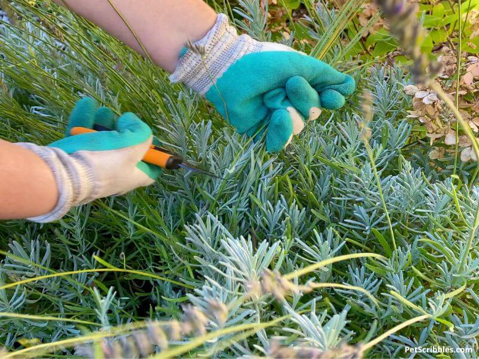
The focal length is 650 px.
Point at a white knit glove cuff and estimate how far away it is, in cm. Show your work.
Pixel: (212, 55)
Endpoints: (172, 82), (247, 35)
Size in pixels = √((247 - 172)² + (82 - 35)²) = 89 px
Actual size ≈ 9.6 cm
Distance = focal length × actual size / size in pixels = 650 × 9.6 / 89 = 70.1 cm
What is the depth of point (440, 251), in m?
0.606
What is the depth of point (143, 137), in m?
0.625
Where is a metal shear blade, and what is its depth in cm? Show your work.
Pixel: (197, 170)
Endpoints: (179, 163), (223, 179)
Size in pixels = √((223 - 179)² + (179 - 163)²) = 47 px
Actual size ≈ 4.8 cm
Distance = focal length × actual size / size in pixels = 650 × 4.8 / 47 = 66.4 cm
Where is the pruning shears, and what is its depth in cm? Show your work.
Pixel: (154, 154)
Endpoints: (72, 127), (222, 179)
Size in pixels = √((222 - 72)² + (179 - 127)²) = 159 px
Actual size ≈ 15.8 cm
Distance = focal length × actual size / size in pixels = 650 × 15.8 / 159 = 64.6 cm
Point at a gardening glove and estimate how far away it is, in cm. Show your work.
Pixel: (260, 82)
Endpoints: (181, 57), (339, 107)
Size in pixels = √((339 - 181)² + (107 - 57)²) = 166 px
Actual size ≈ 17.6 cm
Distance = focal length × actual size / size in pixels = 650 × 17.6 / 166 = 68.9 cm
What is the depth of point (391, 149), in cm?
73.5
